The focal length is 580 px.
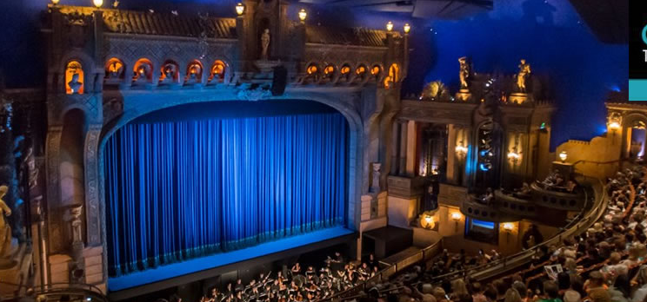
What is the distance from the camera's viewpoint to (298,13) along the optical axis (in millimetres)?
19722

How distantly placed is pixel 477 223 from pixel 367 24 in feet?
28.8

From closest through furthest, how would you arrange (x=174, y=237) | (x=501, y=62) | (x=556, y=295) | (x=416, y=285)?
1. (x=556, y=295)
2. (x=416, y=285)
3. (x=174, y=237)
4. (x=501, y=62)

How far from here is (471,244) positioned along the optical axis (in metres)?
21.7

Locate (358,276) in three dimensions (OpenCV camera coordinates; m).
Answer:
(1.09, 3.88, 18.01)

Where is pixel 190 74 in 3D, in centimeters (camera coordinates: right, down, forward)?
(-394, -228, 1717)

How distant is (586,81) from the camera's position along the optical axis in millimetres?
21002

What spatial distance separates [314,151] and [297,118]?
5.24 ft

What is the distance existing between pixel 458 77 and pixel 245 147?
9486 millimetres

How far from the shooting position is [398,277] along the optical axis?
15.1 meters

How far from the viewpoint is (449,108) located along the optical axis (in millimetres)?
21937

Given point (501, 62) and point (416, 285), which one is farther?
point (501, 62)

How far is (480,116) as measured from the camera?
21496 mm

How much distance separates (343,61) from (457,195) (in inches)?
265

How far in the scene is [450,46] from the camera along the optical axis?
24181mm

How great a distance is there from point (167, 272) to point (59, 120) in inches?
234

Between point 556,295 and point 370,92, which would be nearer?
point 556,295

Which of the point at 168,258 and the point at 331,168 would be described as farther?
the point at 331,168

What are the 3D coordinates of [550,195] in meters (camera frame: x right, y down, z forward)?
(7.14, 1.41, 18.29)

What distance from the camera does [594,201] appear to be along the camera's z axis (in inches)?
663

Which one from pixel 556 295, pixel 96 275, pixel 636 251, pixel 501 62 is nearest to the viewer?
pixel 556 295

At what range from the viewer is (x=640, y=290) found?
6.17m

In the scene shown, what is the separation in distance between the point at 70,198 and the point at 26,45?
4.16 m
